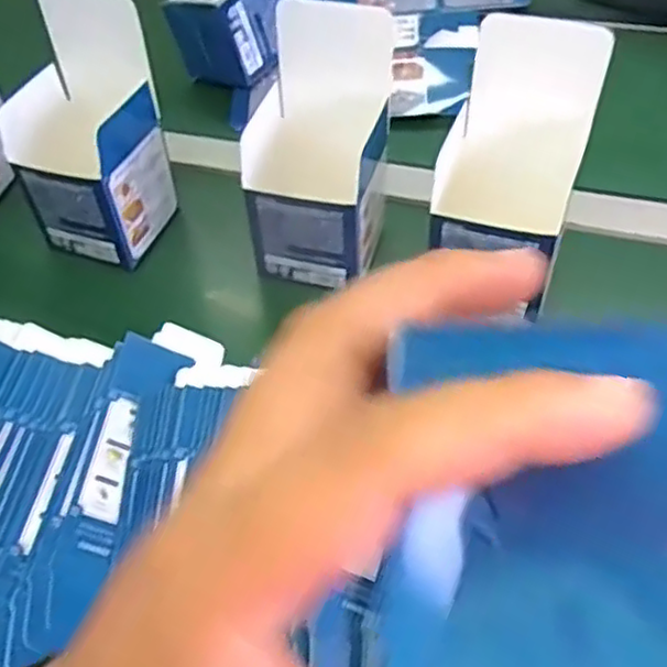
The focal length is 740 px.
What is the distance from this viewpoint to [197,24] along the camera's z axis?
0.67m

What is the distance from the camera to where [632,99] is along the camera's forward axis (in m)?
0.81

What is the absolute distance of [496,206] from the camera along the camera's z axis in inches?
18.90

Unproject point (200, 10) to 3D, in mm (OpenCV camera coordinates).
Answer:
(-123, -299, 666)

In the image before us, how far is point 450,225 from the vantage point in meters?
0.49

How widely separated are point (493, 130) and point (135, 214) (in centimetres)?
27.2

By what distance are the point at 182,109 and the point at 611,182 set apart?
48.9cm

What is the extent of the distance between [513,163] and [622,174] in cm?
43.2

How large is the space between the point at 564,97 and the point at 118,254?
33.8 centimetres

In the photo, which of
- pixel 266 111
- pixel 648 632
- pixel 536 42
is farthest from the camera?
pixel 266 111

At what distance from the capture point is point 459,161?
1.563 ft

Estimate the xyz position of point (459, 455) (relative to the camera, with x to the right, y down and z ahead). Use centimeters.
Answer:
(2.1, 2.0, 12.6)

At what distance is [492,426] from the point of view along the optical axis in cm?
12.6

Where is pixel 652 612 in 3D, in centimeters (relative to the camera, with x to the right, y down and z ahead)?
(6.1, 5.4, 14.7)

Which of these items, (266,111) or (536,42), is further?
(266,111)

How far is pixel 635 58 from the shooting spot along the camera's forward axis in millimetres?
789

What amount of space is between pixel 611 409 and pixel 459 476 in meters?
0.03

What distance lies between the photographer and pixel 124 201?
54.1 centimetres

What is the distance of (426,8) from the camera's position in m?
0.77

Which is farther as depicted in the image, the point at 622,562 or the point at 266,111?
the point at 266,111

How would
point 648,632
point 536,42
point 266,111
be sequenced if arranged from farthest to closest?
point 266,111, point 536,42, point 648,632

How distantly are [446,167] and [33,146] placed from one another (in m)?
0.30

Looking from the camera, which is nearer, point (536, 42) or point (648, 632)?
point (648, 632)
